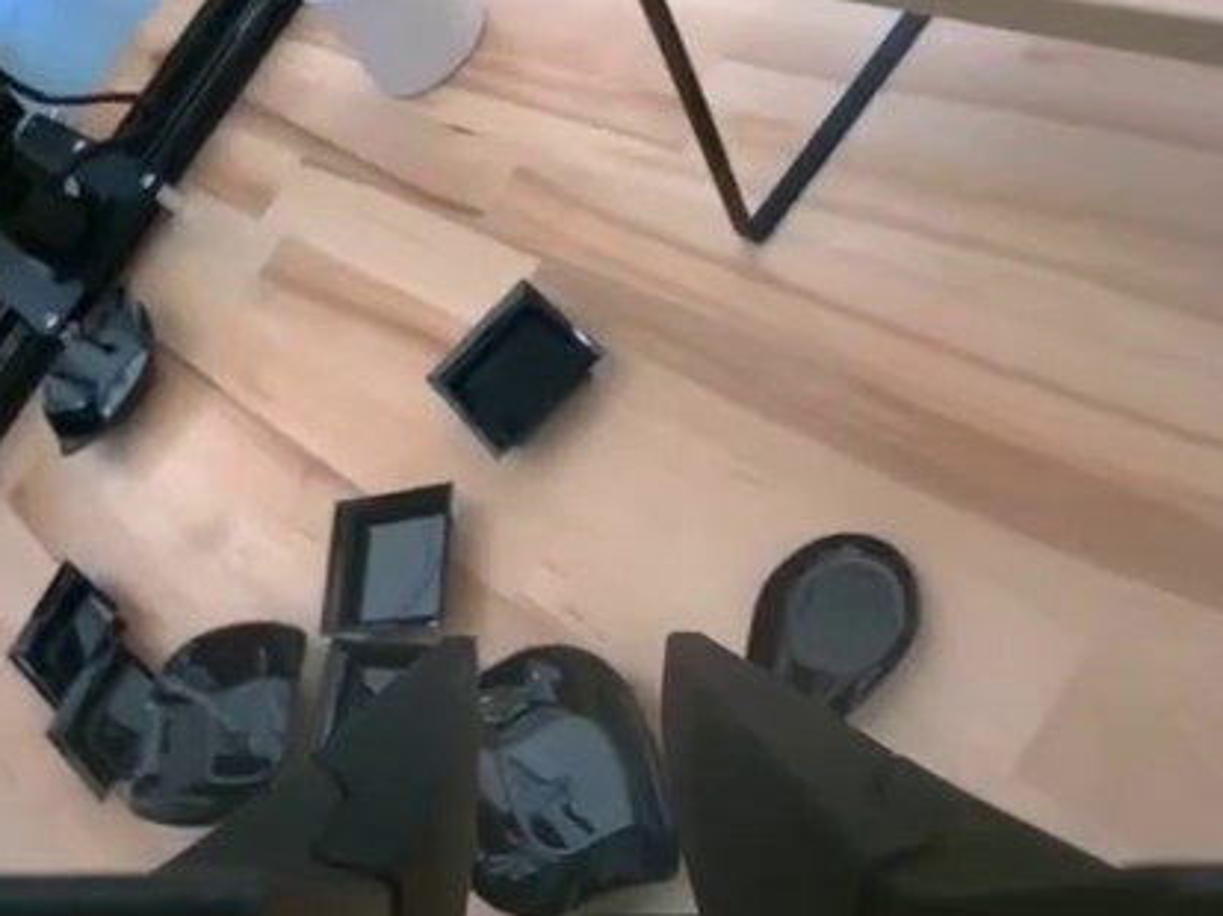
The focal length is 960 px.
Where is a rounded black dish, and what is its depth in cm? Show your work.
Location: (574, 843)
Endpoints: (576, 651), (576, 905)
Size in the image = 905 − 651 = 254 px
Actual size ≈ 8.3 cm
Depth = focal length × actual size ÷ size in the image = 960 × 8.3 ÷ 254 = 31.4 cm
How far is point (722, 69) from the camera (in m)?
0.43
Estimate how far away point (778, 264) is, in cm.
37.9
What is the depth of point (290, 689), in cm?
40.6
